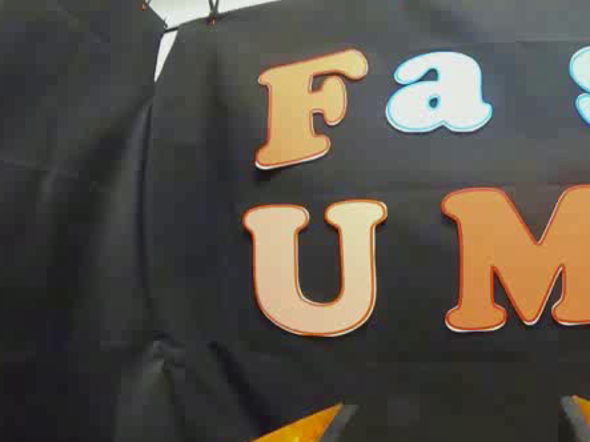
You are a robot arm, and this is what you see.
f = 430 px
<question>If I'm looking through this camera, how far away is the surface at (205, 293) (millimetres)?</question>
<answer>986</answer>
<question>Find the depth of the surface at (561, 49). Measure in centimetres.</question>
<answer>72.5</answer>
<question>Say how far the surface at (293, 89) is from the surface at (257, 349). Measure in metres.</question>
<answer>0.675</answer>
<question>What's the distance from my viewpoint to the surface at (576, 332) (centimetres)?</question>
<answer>61.8</answer>
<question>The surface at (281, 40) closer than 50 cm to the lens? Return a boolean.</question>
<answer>False</answer>
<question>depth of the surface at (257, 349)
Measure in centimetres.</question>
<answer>91.3</answer>
